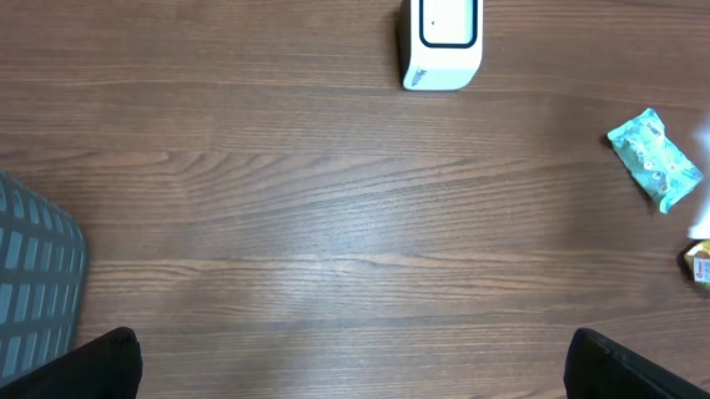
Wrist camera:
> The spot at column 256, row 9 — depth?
Close to 0.52m.
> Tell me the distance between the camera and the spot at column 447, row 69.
Depth: 0.49m.
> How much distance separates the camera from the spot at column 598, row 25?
0.61m, roughly.
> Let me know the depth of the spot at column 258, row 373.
Roughly 0.43m.
